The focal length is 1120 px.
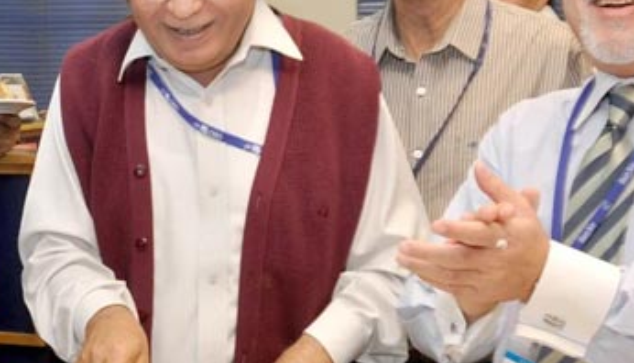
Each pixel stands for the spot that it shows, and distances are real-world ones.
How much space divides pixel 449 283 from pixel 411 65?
87 centimetres

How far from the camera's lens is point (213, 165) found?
180 centimetres

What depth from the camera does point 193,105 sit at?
185 cm

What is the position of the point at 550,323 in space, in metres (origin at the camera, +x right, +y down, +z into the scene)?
(0.29, 0.18, 1.45)

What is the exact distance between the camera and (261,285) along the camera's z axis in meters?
1.77

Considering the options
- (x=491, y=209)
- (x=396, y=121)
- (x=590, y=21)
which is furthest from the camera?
(x=396, y=121)

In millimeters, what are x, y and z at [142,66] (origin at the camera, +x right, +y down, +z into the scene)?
(-293, -192, 1863)

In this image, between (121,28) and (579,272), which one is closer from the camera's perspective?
(579,272)

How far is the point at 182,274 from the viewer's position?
179 cm

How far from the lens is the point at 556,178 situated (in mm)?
1676

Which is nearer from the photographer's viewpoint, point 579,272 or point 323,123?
point 579,272

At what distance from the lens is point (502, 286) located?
1.43m

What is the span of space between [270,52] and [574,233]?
595 mm

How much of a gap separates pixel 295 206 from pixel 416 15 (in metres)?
0.65

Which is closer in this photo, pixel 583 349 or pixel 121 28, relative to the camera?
pixel 583 349

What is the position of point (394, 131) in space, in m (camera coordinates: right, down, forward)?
(0.13, -0.09, 1.91)

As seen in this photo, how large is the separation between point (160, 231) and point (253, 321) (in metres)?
0.21

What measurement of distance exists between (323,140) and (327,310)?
0.89ft

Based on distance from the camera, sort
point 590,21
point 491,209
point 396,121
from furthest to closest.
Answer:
point 396,121, point 590,21, point 491,209

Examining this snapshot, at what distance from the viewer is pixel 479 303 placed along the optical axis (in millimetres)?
1462

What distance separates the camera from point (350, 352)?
178 centimetres

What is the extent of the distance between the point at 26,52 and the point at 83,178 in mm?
4419

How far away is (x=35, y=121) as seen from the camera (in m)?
4.08
